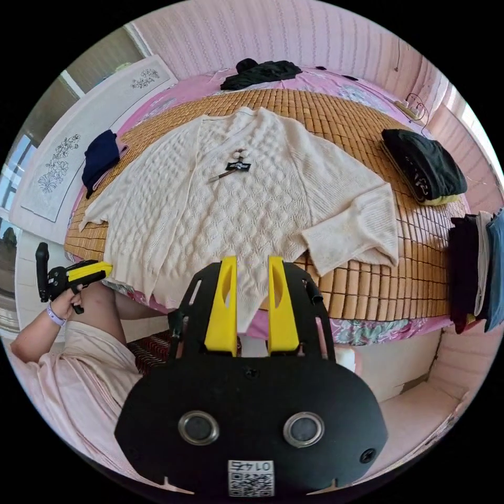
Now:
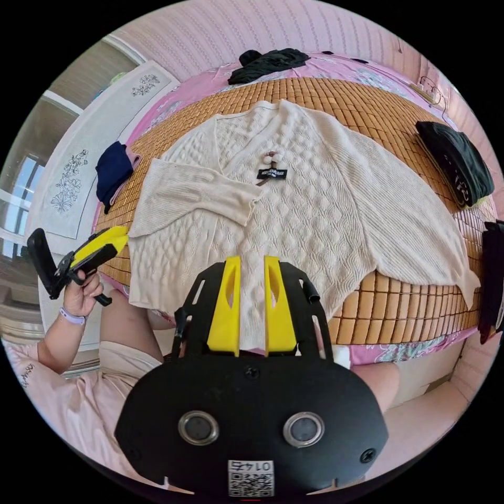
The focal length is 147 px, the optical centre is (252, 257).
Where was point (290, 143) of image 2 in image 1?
[258, 144]
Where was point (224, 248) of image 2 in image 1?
[190, 223]
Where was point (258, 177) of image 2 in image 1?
[226, 169]
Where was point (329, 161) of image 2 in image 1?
[288, 158]
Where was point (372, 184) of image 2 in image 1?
[323, 177]
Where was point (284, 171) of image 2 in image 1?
[248, 165]
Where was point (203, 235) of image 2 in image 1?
[174, 214]
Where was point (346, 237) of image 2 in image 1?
[294, 216]
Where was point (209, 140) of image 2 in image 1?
[192, 137]
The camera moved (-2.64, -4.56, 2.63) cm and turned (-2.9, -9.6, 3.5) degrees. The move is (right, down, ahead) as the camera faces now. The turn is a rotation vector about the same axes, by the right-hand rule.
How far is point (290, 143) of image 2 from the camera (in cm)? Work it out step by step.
In image 1: (258, 144)
Lens distortion: too large to triangulate
Depth by eye ≈ 20.1 cm
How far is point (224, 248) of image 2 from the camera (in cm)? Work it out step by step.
In image 1: (190, 223)
Lens distortion: small
Without the rotation = (190, 223) rotated by (2.9, 9.6, -3.5) degrees = (215, 220)
Parallax in y = 220 − 248 = -28 px
Pixels from centre = 220 − 257 = -37 px
Depth = (focal length × move down − pixels from centre × move ahead) ÷ parallax = (147 × (-4.56) − (-37) × 2.63) ÷ (-28) = (-670.32 − (-97.31)) ÷ (-28) = -573.01 ÷ (-28) = 20.5 cm
